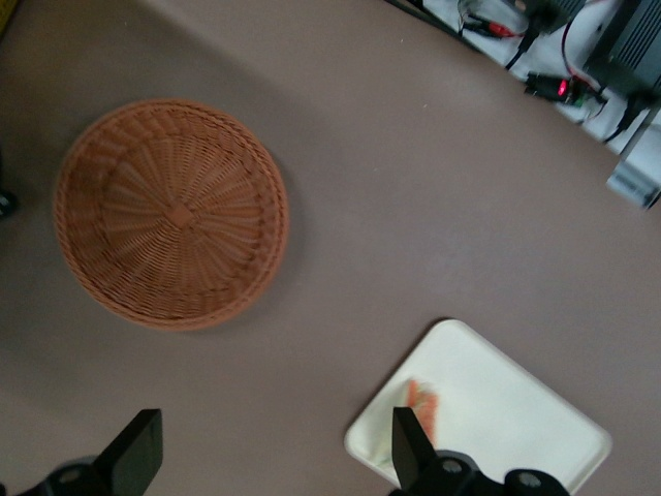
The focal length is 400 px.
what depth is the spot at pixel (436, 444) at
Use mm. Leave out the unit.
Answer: 630
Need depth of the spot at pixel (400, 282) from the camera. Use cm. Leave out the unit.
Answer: 59.5
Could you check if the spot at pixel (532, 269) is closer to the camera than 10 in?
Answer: No
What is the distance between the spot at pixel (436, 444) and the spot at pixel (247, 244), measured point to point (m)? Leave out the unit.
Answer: 0.429
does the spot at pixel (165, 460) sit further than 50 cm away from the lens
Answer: Yes
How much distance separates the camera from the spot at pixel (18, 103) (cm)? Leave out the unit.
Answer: 52.3
